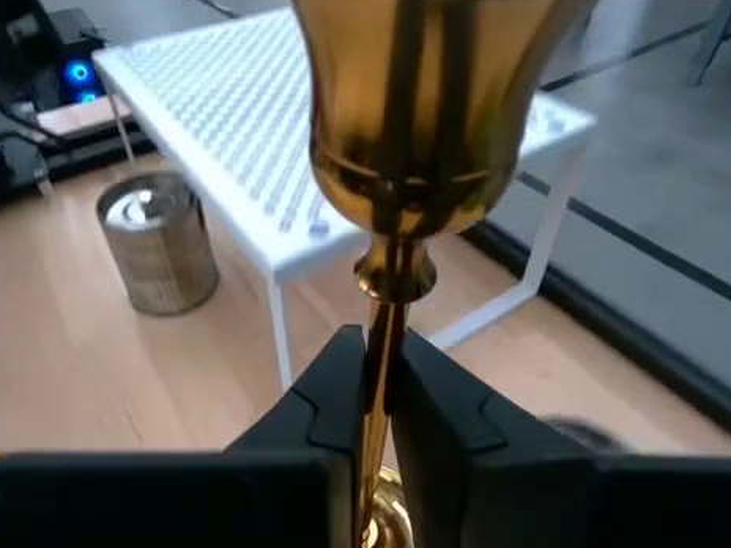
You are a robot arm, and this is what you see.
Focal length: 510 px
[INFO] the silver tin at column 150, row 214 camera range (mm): 362
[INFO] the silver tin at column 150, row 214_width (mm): 70
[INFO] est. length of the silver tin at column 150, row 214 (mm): 110
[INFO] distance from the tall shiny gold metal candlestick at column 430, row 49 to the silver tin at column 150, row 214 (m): 0.33
